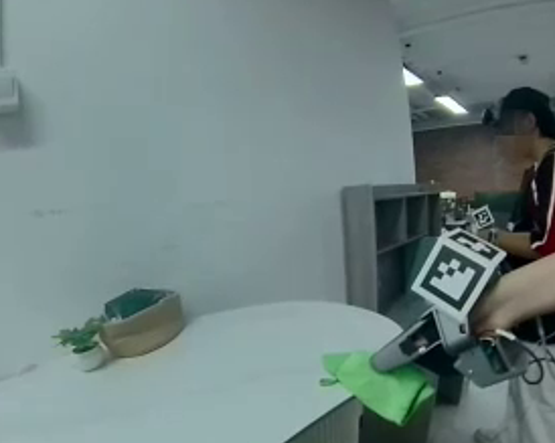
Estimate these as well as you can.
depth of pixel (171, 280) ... 76 centimetres
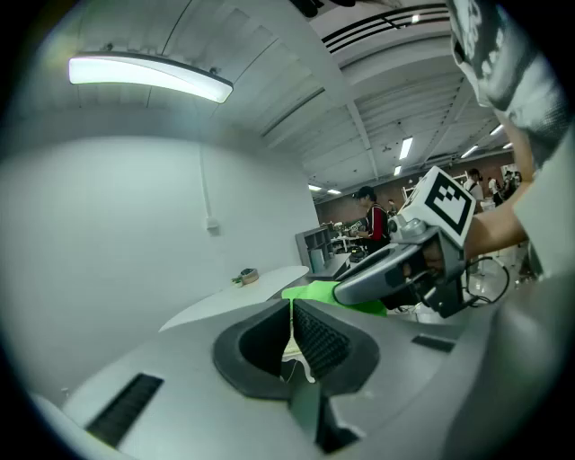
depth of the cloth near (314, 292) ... 16 centimetres
